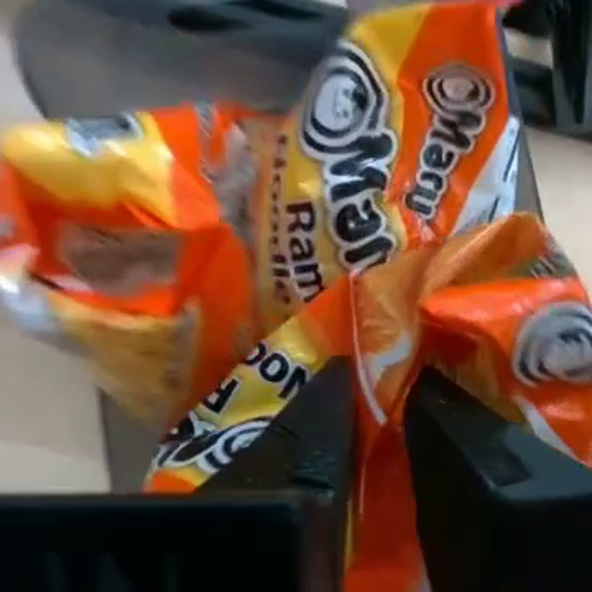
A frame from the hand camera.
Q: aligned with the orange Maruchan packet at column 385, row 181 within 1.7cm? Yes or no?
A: no
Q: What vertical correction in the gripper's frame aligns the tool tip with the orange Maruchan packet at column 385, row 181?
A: up 3.8cm
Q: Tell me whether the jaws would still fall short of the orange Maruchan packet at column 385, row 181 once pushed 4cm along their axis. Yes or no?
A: no
